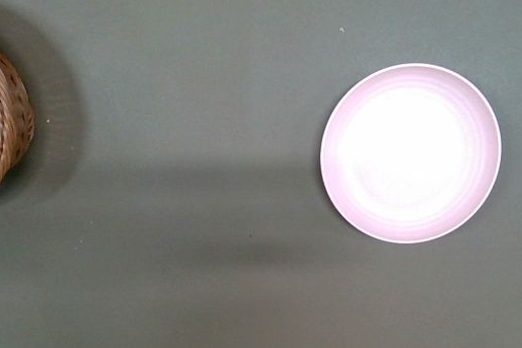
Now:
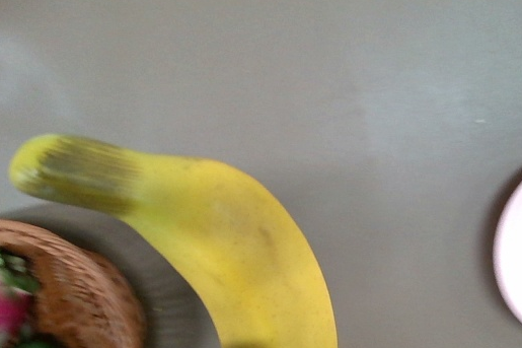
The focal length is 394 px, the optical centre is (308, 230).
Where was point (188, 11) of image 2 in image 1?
out of view
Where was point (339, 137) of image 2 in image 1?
[226, 10]
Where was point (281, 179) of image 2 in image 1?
[172, 33]
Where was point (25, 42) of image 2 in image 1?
out of view
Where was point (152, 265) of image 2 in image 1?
[49, 80]
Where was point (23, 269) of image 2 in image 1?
out of view
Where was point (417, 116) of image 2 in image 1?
[291, 10]
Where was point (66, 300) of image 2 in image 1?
out of view
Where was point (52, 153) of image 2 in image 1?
out of view
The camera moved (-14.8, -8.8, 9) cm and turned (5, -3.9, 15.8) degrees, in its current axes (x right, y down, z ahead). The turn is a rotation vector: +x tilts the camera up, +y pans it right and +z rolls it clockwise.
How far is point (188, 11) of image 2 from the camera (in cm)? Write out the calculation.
In image 1: out of view, so can't triangulate
Depth by eye ≈ 35.7 cm
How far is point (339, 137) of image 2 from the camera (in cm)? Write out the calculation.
In image 1: (226, 10)
Lens distortion: small
Corrected for the turn = (226, 10) rotated by (-5, 3.9, -15.8) degrees = (207, 81)
Parallax in x = 207 − 339 = -132 px
Pixels from centre = 207 − 308 = -101 px
Depth = (focal length × move right − pixels from centre × move ahead) / parallax = (394 × (-14.8) − (-101) × 9) / (-132) = (-5831.2 − (-909)) / (-132) = -4922.2 / (-132) = 37.3 cm
